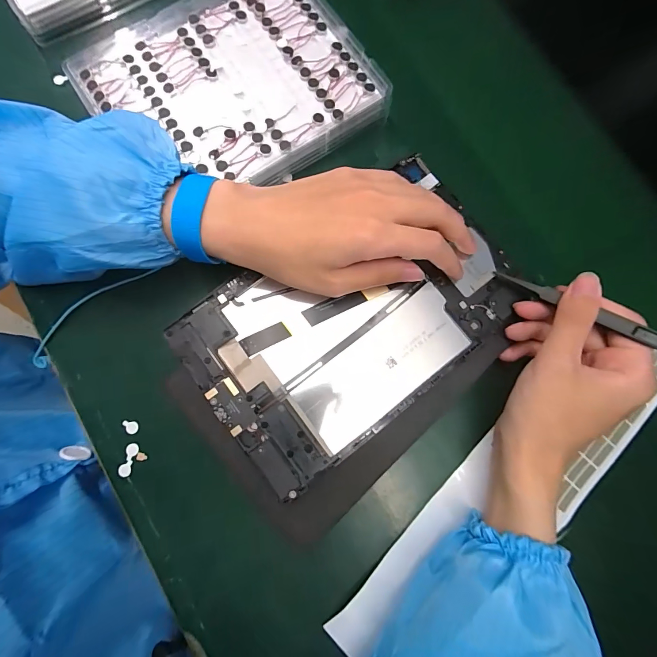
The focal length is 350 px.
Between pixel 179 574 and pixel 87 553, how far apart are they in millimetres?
64

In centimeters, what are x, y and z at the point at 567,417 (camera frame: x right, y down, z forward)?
(14.5, 5.4, 21.7)

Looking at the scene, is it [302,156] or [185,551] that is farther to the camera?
[302,156]

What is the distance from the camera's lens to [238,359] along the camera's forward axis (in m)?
0.255

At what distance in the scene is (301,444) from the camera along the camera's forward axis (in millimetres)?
244

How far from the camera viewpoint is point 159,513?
0.259 metres

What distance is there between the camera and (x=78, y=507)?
0.776 feet

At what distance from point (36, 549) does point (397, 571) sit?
0.760 ft

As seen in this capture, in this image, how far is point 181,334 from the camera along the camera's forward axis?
0.837 ft

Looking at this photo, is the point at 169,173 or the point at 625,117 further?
the point at 625,117

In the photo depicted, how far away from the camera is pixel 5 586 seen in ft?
0.591

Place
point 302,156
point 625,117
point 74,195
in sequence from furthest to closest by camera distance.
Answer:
point 625,117 > point 302,156 > point 74,195

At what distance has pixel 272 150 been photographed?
0.924 feet

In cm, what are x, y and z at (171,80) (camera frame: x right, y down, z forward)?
(-13.1, -20.6, 29.0)

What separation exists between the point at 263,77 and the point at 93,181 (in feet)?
0.567

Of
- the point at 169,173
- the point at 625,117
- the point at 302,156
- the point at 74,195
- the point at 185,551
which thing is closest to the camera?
the point at 74,195

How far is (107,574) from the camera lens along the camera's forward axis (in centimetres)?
22.3

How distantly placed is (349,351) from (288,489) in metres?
0.103

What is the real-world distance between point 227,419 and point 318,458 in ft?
0.222

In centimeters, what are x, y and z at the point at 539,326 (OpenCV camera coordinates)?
(15.1, -0.2, 25.6)

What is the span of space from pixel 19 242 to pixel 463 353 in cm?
30.2

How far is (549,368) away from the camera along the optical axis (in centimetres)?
22.5
